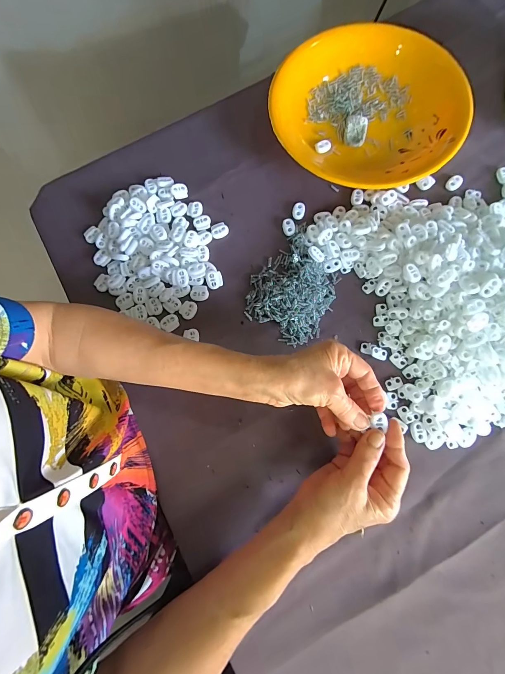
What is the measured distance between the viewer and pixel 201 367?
26.8cm

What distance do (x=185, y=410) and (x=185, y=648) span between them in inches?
7.77

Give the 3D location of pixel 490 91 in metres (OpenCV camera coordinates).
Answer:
(0.331, -0.342, 0.413)

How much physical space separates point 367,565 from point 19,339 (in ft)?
1.267

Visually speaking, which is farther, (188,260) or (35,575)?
(188,260)

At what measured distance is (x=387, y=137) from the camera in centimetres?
40.3

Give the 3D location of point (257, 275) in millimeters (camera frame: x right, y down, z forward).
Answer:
(6, -76, 373)

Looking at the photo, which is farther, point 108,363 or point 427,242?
point 427,242

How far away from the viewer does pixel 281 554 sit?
26.3 cm

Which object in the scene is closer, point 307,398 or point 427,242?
point 307,398

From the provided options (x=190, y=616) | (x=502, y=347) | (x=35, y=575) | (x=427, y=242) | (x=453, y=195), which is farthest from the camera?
(x=453, y=195)

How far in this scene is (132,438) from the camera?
0.317 meters

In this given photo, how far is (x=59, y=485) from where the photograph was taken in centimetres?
21.4

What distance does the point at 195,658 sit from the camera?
24.9cm

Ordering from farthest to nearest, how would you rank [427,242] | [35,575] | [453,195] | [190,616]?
[453,195]
[427,242]
[190,616]
[35,575]

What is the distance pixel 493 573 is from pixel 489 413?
15.7cm

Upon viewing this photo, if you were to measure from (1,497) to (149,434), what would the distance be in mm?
166

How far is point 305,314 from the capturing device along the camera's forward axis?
0.355 meters

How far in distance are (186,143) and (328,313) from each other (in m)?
0.306

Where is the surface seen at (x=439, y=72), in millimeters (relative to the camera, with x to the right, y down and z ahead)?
(249, -352, 397)

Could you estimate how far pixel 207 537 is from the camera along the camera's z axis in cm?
32.2

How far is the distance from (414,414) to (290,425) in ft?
0.445

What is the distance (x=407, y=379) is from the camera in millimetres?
343
